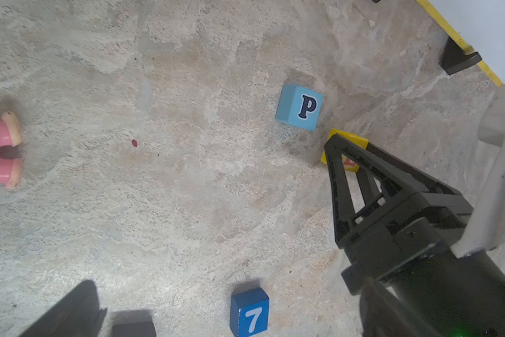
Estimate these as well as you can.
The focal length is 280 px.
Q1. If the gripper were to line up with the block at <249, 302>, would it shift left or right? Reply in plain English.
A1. Right, judging by the image.

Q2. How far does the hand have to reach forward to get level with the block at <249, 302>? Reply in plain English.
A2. Something like 8 cm.

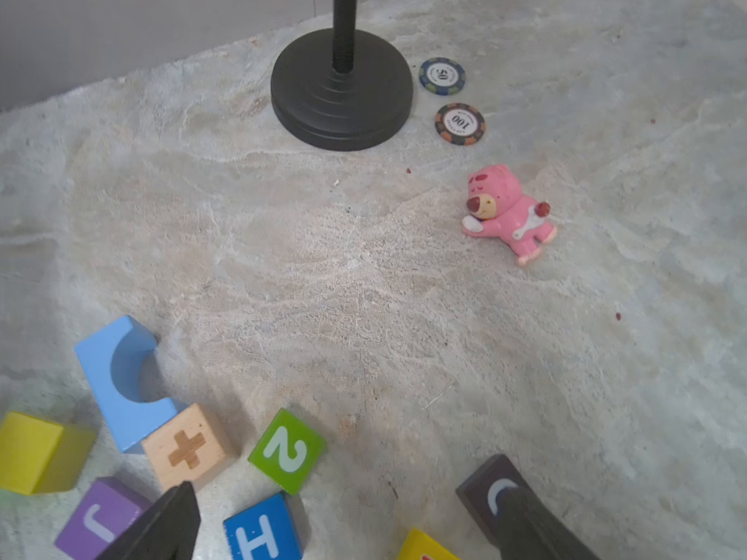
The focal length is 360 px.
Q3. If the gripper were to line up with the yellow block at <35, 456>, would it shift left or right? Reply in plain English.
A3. Left, judging by the image.

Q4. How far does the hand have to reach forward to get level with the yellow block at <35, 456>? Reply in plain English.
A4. Something like 5 cm.

